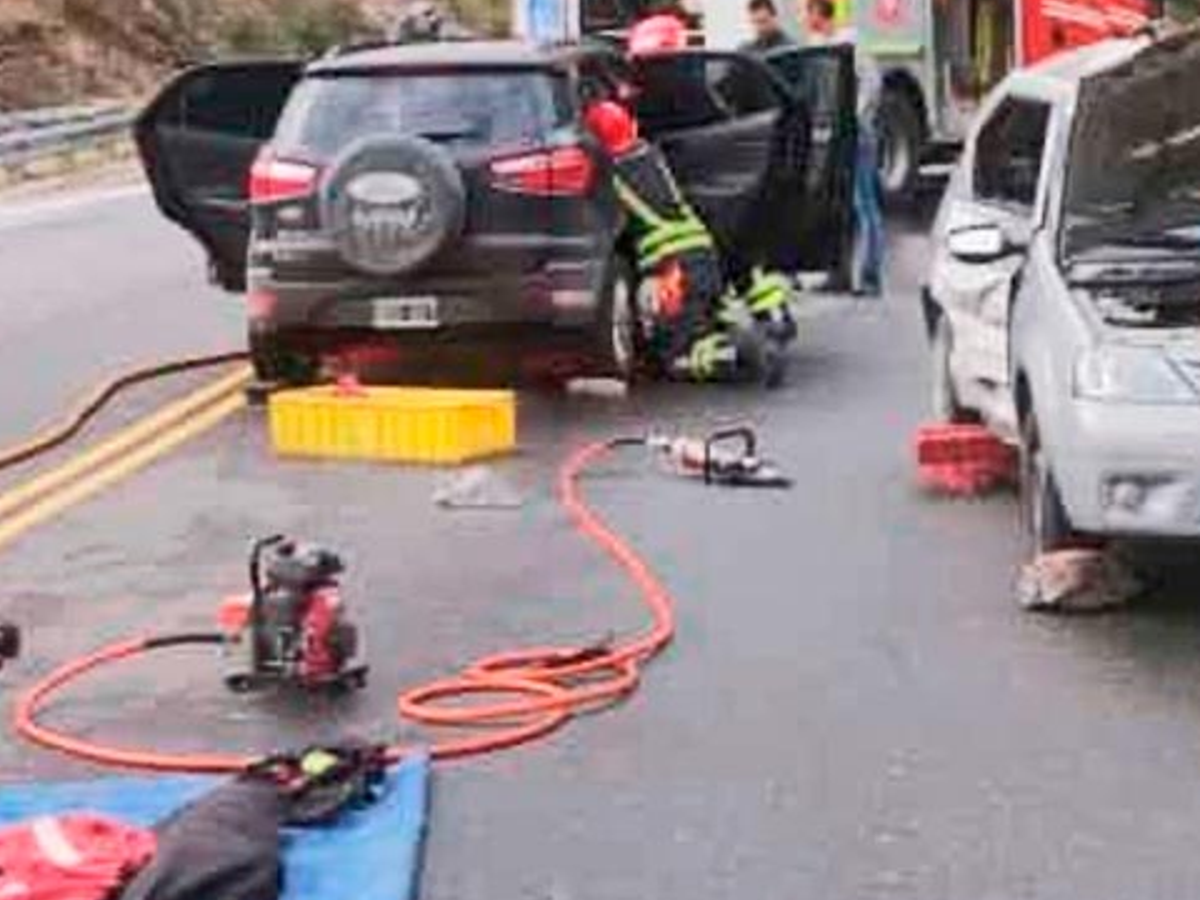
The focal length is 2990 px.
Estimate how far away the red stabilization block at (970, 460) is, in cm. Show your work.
Endpoints: (912, 460), (1014, 460)
True size: about 38.7 cm
Size in pixels = 1014 - 912 = 102 px
Distance from the camera = focal length * true size / size in pixels = 2990 * 38.7 / 102 = 1134.4 cm
